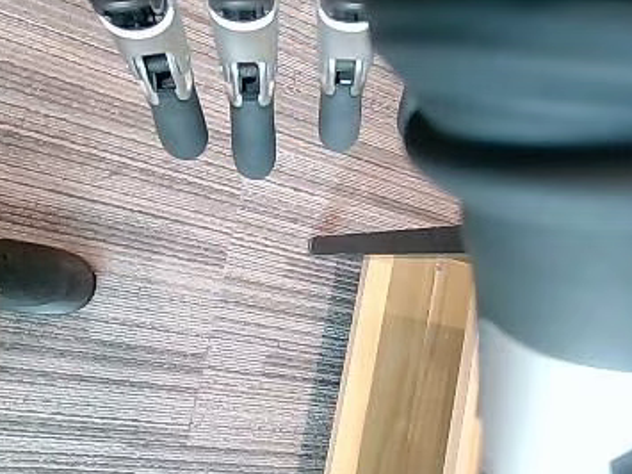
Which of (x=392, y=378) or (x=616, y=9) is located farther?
(x=392, y=378)

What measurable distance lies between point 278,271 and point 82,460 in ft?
0.925

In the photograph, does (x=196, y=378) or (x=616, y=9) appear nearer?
(x=616, y=9)

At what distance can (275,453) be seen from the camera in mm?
617

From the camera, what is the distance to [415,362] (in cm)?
54.5

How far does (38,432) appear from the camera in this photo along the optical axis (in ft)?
1.652

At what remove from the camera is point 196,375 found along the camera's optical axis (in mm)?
575

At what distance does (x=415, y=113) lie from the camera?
0.201ft

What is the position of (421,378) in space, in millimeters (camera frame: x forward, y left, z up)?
(542, -104, -141)

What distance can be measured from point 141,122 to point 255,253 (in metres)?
0.188

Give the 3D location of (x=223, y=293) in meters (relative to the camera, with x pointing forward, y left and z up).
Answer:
(0.590, 0.103, -0.062)

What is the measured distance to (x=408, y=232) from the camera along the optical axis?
1.550 feet

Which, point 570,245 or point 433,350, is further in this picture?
point 433,350

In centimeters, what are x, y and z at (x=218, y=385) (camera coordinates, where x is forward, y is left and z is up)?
(58.7, 10.9, -16.4)

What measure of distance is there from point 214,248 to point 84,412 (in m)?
0.212

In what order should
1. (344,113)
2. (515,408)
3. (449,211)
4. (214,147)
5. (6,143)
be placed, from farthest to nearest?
(449,211)
(214,147)
(6,143)
(344,113)
(515,408)

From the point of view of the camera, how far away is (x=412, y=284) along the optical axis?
55.6cm

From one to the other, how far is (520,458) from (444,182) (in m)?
0.036

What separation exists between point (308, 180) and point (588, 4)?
0.597 m

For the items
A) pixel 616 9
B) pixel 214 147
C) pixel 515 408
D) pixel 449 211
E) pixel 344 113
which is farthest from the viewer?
pixel 449 211

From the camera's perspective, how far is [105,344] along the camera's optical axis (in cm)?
53.2

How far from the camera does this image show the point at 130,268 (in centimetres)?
54.4

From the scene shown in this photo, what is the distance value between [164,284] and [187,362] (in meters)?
0.089
